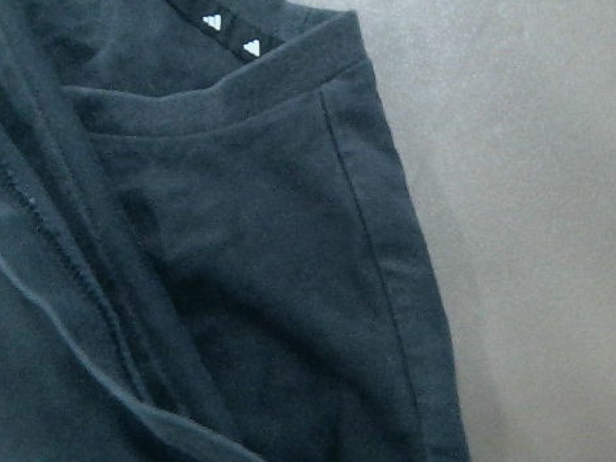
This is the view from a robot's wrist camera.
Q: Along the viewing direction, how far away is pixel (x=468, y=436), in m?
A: ~0.159 metres.
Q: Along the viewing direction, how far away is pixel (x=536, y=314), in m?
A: ~0.162 metres.
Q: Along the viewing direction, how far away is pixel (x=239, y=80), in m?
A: ~0.182 metres.
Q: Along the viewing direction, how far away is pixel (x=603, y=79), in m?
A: ~0.172 metres.
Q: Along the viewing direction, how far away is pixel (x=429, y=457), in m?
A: ~0.151 metres.
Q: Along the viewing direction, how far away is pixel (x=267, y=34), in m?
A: ~0.193 metres.
